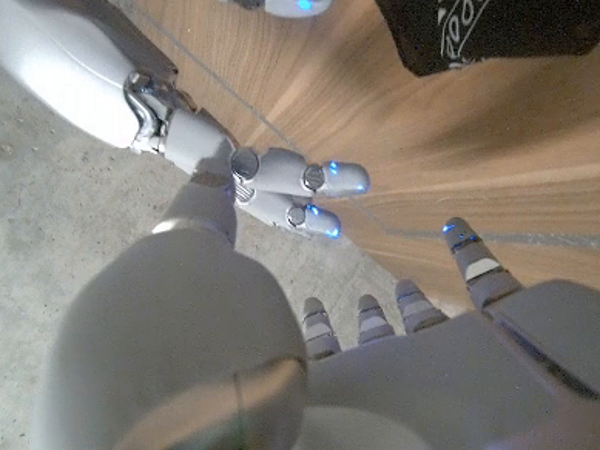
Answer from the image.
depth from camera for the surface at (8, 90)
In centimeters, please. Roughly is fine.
59
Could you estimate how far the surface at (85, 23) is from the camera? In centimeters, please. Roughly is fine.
18
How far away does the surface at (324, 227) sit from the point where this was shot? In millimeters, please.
267
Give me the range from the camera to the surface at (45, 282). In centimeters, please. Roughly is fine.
61
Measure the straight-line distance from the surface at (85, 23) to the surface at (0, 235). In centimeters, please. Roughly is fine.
58
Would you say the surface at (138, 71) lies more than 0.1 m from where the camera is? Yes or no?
yes
